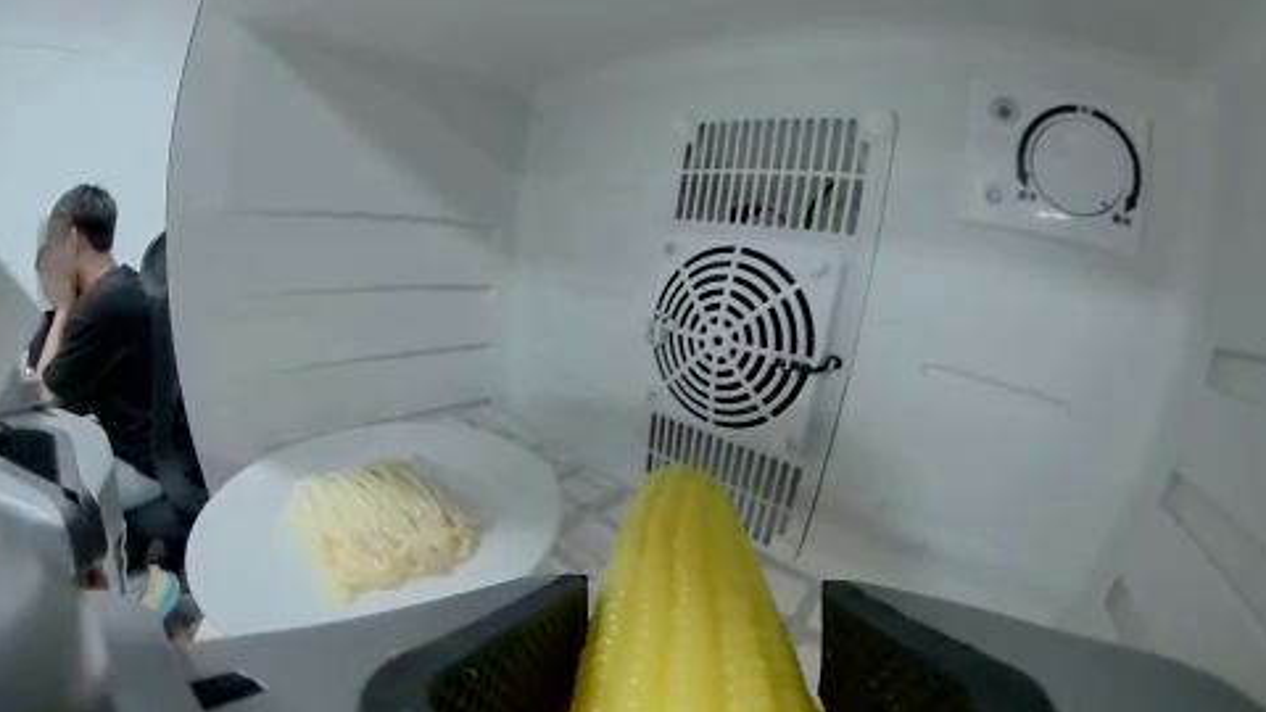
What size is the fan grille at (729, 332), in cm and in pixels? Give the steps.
True size ≈ 7.9 cm
Edge pixels: (673, 273), (796, 404)
Size in pixels = √((796 - 673)² + (404 - 273)²) = 180 px
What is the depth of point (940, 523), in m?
0.132
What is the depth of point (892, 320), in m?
0.133
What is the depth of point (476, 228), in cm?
22.6
